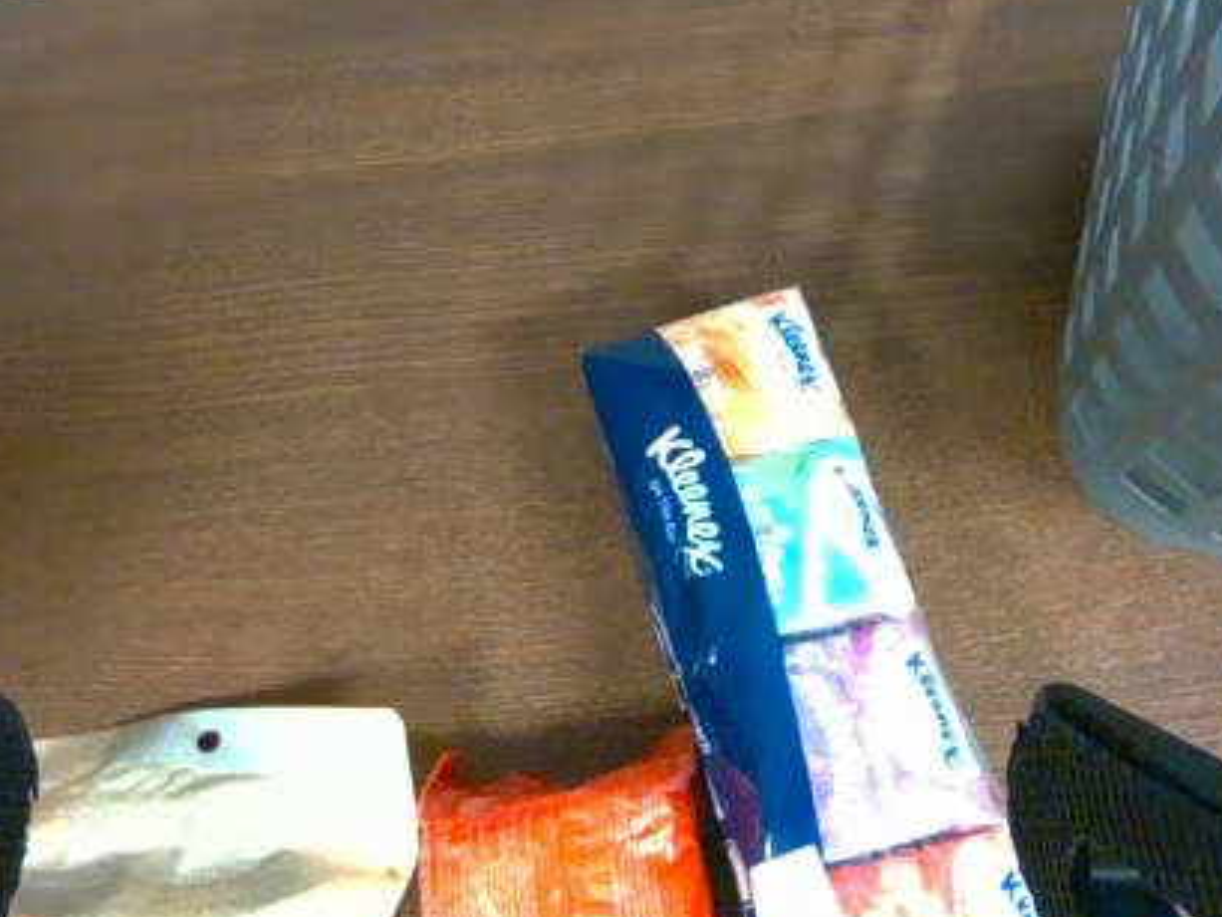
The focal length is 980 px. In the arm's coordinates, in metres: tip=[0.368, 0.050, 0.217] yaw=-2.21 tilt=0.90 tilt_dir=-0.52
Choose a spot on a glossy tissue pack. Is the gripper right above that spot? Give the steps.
Glossy tissue pack: at (850, 778)
Where the gripper would land: (648, 819)
Gap right in the image ≈ 0.052 m
Gap up in the image ≈ 0.009 m
Image right, in the arm's axes = (cos(yaw), sin(yaw)) = (cos(-2.21), sin(-2.21)) = (-0.597, -0.803)
Image up, in the arm's axes = (-sin(yaw), cos(yaw)) = (0.803, -0.597)
Move = gap right × image right + gap up × image up = 0.052 × (-0.597, -0.803) + 0.009 × (0.803, -0.597) = (-0.024, -0.047) m
New position = tip + move = (0.368, 0.050) + (-0.024, -0.047) = (0.344, 0.003) m
Length of the move = √((-0.024)² + (-0.047)²) = 0.053 m
Lined up (within 0.02 m)? 0.053 ≥ 0.02, so no
